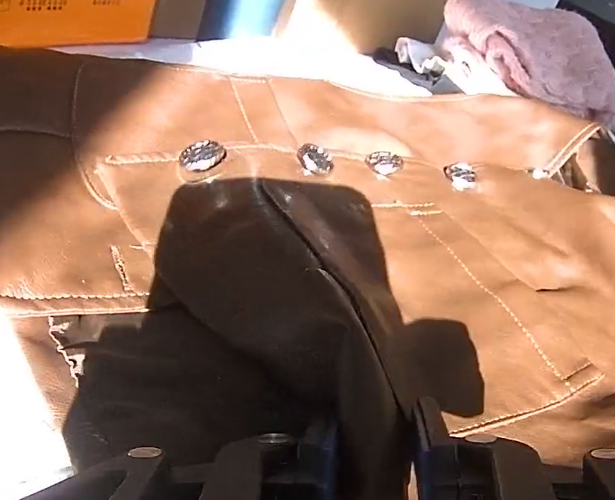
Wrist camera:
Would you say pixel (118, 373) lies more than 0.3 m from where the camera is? No
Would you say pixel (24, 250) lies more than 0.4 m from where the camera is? No
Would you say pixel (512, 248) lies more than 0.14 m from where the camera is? Yes
